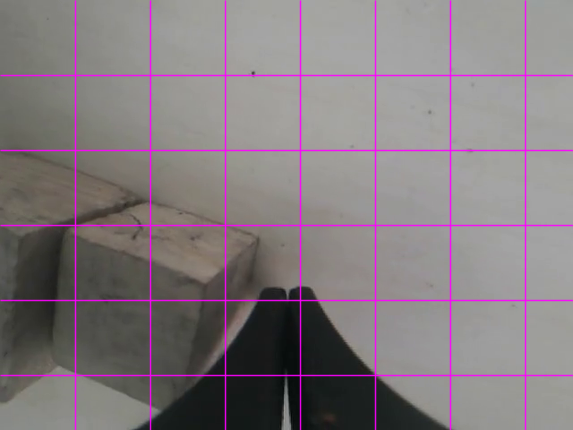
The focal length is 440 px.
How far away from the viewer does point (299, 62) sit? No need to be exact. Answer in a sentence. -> It's roughly 0.13 metres from the lens.
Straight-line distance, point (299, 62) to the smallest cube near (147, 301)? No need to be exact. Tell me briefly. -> Somewhere around 0.08 metres.
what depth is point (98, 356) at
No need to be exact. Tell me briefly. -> Close to 0.12 metres.
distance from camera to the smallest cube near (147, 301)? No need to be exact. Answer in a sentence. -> That's 0.11 metres.
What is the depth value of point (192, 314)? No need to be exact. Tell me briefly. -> Approximately 0.11 metres.
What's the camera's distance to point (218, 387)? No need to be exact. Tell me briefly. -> Roughly 0.07 metres.
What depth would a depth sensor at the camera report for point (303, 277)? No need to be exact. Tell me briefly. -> Roughly 0.14 metres.
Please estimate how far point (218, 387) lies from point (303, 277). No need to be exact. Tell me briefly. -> About 0.07 metres, straight-line.
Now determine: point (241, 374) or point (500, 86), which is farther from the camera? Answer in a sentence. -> Point (500, 86) sits farther back.
